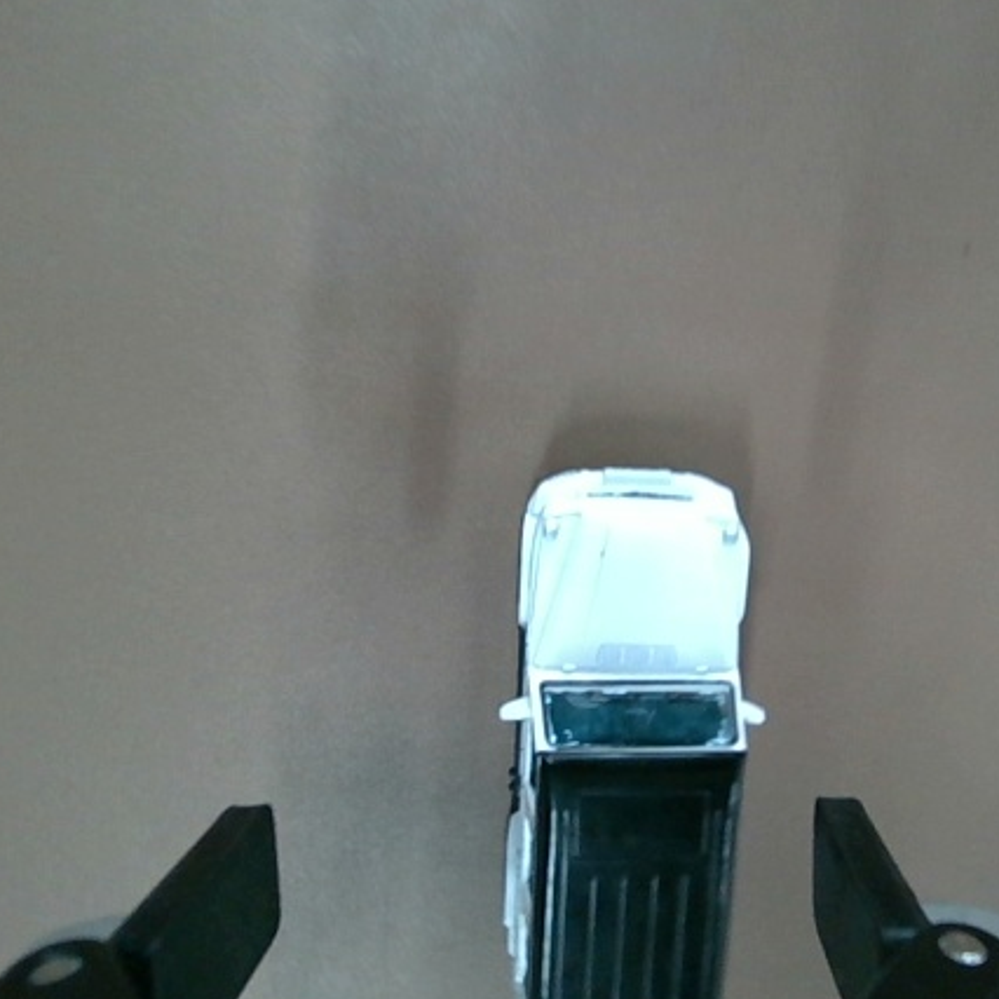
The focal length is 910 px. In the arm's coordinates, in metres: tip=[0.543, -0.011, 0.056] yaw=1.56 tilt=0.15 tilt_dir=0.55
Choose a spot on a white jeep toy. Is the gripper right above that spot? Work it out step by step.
White jeep toy: pixel (634, 700)
Going straight down, the gripper lands at: (548, 765)
Offset right in the image ≈ 0.019 m
Offset up in the image ≈ 0.008 m
Image right, in the arm's axes = (cos(yaw), sin(yaw)) = (cos(1.56), sin(1.56)) = (0.011, 1.000)
Image up, in the arm's axes = (-sin(yaw), cos(yaw)) = (-1.000, 0.011)
Move = offset right · image right + offset up · image up = 0.019 · (0.011, 1.000) + 0.008 · (-1.000, 0.011) = (-0.008, 0.019) m
New position = tip + move = (0.543, -0.011) + (-0.008, 0.019) = (0.535, 0.008) m
Length of the move = √((-0.008)² + 0.019²) = 0.021 m
Lined up (within 0.02 m)? 0.021 ≥ 0.02, so no
